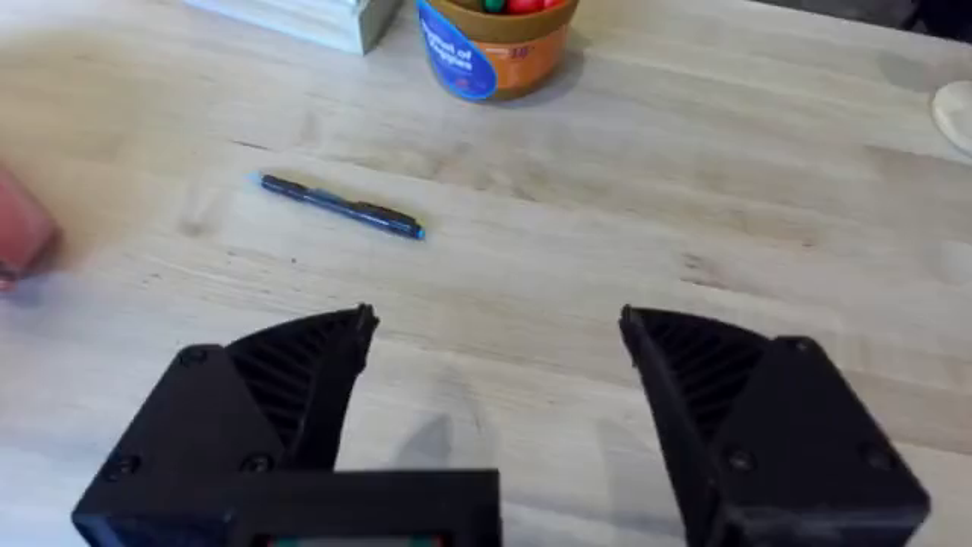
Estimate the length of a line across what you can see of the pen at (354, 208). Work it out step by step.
True span ≈ 12.9 cm
Endpoints: (262, 178), (423, 231)
Span in pixels = √((423 - 262)² + (231 - 178)²) = 169 px
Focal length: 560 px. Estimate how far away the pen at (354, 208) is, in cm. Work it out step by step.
Depth = focal length · true span / span in pixels = 560 · 12.9 / 169 = 42.7 cm
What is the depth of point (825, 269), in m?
0.445
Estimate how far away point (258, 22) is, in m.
0.496
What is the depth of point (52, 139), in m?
0.426
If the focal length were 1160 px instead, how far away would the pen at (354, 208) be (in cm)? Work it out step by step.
Depth = focal length · true span / span in pixels = 1160 · 12.9 / 169 = 88.5 cm
